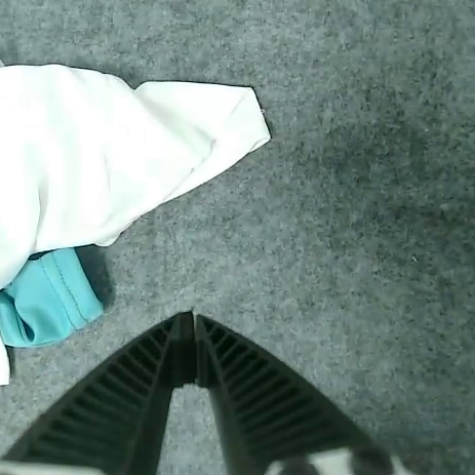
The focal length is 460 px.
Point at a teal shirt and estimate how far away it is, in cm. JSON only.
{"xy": [47, 306], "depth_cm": 24.4}
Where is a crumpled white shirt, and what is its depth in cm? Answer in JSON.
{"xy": [16, 174], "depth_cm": 22.4}
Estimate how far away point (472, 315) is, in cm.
24.3
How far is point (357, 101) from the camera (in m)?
0.244
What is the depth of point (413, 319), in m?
0.245
